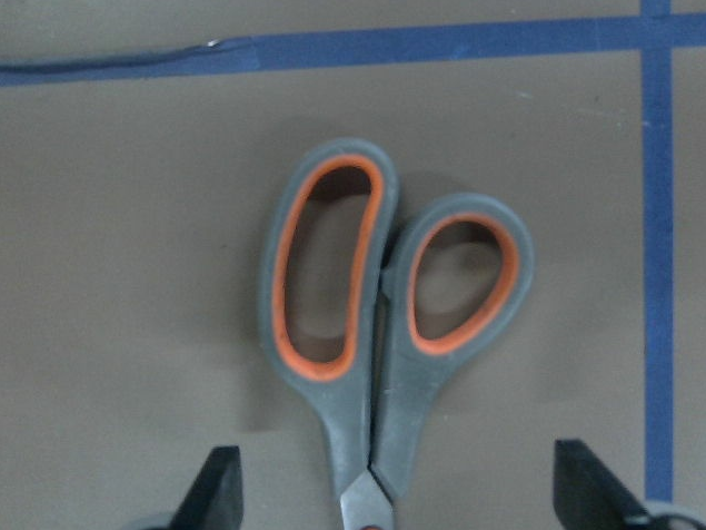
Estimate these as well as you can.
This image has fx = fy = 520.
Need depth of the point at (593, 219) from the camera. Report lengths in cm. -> 16.0
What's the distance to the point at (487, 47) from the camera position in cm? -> 15.3
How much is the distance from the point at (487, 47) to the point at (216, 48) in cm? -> 7.9
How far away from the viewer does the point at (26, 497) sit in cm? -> 15.5
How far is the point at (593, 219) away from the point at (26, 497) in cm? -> 19.3
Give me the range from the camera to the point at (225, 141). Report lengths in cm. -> 15.0
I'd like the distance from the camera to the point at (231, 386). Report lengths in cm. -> 15.7
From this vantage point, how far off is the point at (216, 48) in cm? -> 14.7
